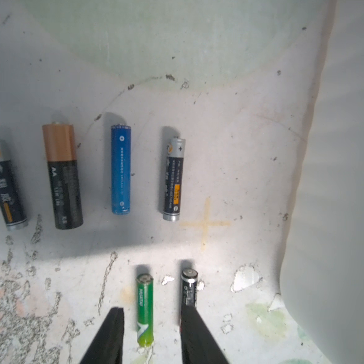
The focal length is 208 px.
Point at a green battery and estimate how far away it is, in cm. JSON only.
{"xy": [144, 309], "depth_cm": 12.5}
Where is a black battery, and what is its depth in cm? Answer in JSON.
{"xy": [189, 287], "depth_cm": 12.5}
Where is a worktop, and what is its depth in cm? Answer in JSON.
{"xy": [231, 154], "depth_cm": 12.2}
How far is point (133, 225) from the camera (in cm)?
12.2
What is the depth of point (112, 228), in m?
0.121
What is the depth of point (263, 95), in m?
0.117
